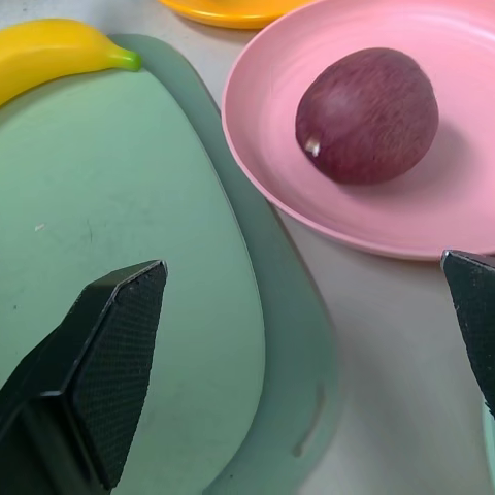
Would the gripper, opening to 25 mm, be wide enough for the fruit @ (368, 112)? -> no
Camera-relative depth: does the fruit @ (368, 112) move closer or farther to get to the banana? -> farther
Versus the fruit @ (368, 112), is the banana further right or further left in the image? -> left
